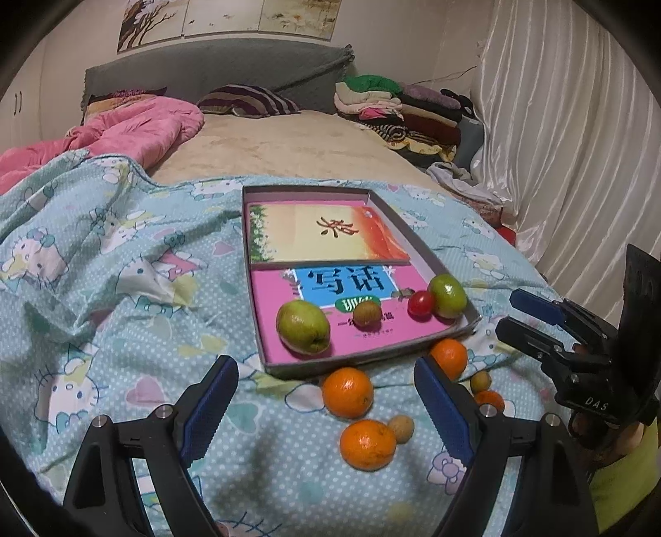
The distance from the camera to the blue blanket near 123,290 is 19.6 centimetres.
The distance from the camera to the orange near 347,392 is 17.0 centimetres.
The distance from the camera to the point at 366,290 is 28.0 centimetres.
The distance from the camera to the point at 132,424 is 5.8 centimetres.
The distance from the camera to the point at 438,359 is 20.5 centimetres.
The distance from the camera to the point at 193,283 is 22.5 centimetres.
